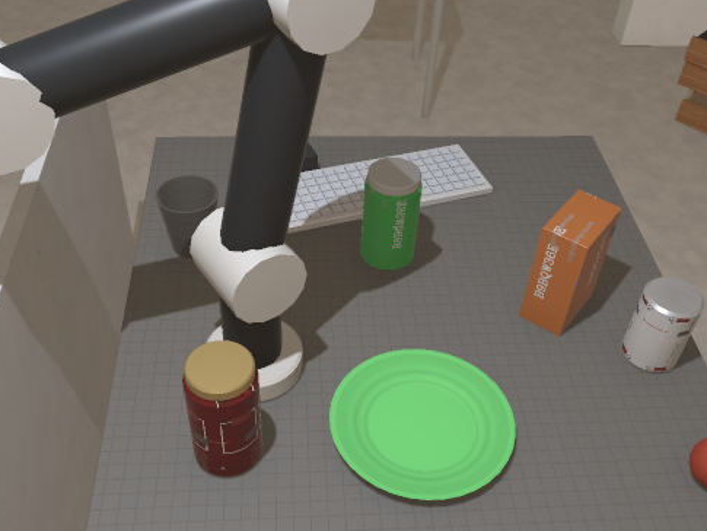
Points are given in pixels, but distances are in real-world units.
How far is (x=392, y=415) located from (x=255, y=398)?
20.4 cm

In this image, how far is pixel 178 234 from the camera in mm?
1149

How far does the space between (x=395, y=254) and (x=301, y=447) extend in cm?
33.5

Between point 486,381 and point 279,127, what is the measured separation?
0.433 metres

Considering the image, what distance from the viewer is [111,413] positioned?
0.974 meters

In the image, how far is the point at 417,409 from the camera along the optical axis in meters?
0.994

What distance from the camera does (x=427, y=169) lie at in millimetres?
1348

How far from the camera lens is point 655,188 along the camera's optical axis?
244.5cm

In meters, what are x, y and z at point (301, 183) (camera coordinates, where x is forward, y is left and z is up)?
(1.306, 0.084, 0.132)

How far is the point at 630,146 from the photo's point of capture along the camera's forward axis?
2609 mm

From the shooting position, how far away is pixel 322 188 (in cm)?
129.7

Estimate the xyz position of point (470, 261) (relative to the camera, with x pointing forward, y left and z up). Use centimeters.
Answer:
(120.8, -17.5, 0.5)

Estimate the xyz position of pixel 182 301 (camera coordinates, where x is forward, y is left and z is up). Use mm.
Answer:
(1121, 236, -50)

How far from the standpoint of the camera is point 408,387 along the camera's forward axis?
1019 millimetres

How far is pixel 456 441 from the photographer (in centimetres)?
96.1
